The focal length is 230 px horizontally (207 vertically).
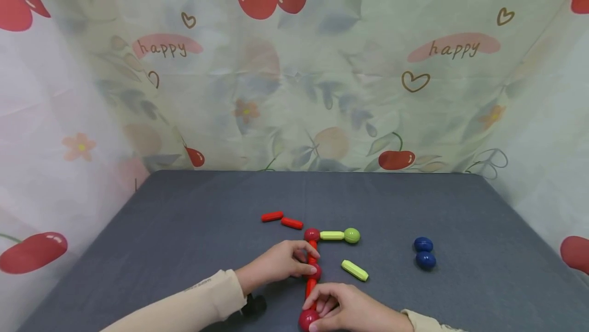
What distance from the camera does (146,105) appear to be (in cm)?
65.0

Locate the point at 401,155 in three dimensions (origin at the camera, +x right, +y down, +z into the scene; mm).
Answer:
(308, -34, 651)

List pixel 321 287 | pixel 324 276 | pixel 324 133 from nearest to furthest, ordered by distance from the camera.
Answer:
1. pixel 321 287
2. pixel 324 276
3. pixel 324 133

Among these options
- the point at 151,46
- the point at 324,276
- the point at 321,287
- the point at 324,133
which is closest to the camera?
the point at 321,287

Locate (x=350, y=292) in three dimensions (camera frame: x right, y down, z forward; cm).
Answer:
(8.7, 21.4, 34.9)

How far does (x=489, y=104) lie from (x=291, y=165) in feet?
1.72

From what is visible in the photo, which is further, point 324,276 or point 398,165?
point 398,165

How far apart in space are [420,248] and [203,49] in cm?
65.4

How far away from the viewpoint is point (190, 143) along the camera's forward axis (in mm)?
663

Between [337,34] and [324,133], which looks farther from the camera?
[324,133]

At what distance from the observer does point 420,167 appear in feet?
2.24

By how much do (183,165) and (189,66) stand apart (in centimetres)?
40.9

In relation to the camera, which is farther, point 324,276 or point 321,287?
point 324,276

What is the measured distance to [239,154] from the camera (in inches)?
27.63

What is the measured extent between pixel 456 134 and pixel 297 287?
562 millimetres

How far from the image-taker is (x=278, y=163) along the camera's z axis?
0.72m

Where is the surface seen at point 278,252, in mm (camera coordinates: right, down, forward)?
(-26, 161, 384)

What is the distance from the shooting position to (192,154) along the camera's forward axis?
69.8 cm

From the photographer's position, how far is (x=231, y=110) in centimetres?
60.3

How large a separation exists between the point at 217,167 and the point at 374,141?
477 mm

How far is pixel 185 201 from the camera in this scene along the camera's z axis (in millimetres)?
608

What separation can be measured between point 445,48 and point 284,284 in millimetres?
600

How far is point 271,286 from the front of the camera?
17.22 inches
